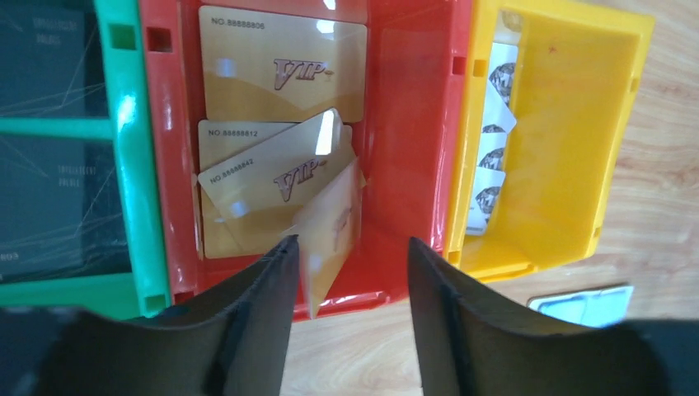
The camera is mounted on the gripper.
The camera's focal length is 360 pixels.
Estimate the left/right move needed to align the gripper with the faintly printed card at (x=489, y=181). Answer in inches. Answer in a sentence.
For the fingers to line up with the faintly printed card at (x=489, y=181), the hand should shift 4.0 inches right.
Is my end effector aligned on the tan-gold credit card at (x=284, y=61) inside 0.8 inches? Answer yes or no.
No
For alignment with the yellow bin at (x=584, y=41), what lateral step should the arm take in inches? Answer in a sentence.
For the fingers to line up with the yellow bin at (x=584, y=41), the hand should shift 5.3 inches right.
how far forward along the gripper's axis is the faintly printed card at (x=489, y=181) relative to the finger tips
Answer in inches. Answer in a sentence.
The remaining forward travel before the fingers are even with the faintly printed card at (x=489, y=181) is 4.0 inches.
